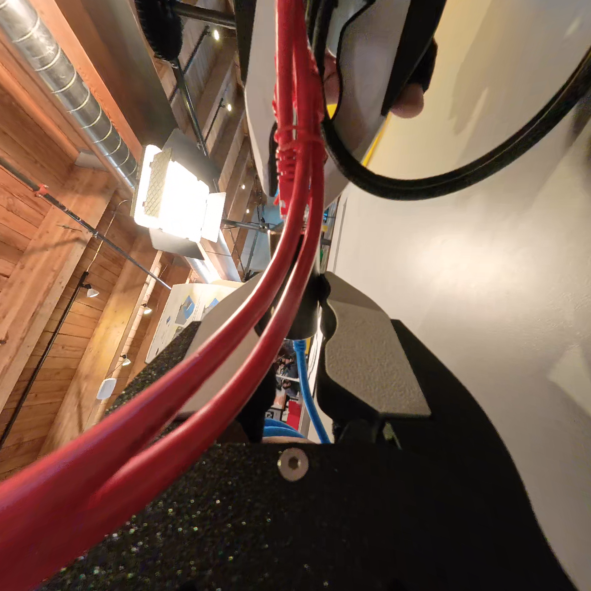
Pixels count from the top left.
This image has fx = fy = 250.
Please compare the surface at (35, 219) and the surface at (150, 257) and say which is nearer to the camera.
surface at (35, 219)
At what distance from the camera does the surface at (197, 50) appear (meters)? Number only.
4.12
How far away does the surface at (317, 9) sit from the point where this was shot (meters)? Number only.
0.11
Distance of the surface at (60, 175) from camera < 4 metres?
yes
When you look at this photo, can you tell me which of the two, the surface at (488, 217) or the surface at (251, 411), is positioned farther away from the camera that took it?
surface at (488, 217)
